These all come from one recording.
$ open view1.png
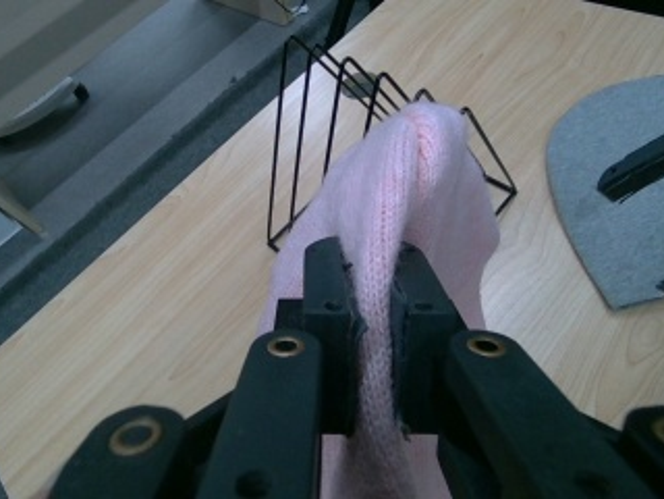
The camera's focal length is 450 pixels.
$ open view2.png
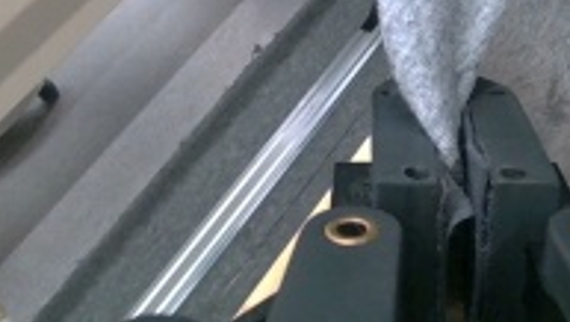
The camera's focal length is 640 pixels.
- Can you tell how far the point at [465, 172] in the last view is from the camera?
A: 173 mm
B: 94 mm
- B
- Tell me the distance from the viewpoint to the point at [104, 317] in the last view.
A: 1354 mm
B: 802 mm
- A
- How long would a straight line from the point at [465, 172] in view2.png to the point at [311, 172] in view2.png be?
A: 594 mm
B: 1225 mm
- B
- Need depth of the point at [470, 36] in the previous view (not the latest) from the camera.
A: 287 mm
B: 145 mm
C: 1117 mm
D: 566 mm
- D
